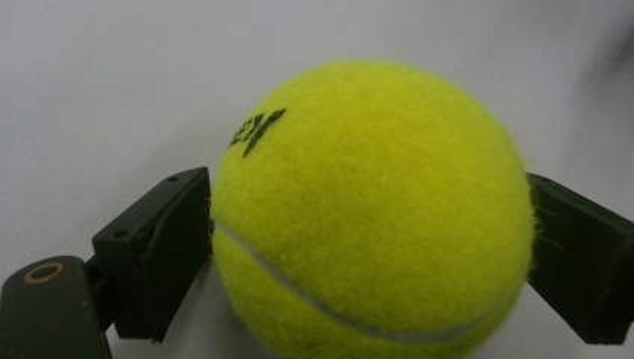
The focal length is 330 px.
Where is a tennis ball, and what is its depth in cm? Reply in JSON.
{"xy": [373, 210], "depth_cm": 4.3}
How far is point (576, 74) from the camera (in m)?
0.153
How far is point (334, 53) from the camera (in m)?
0.131
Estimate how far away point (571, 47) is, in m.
0.158
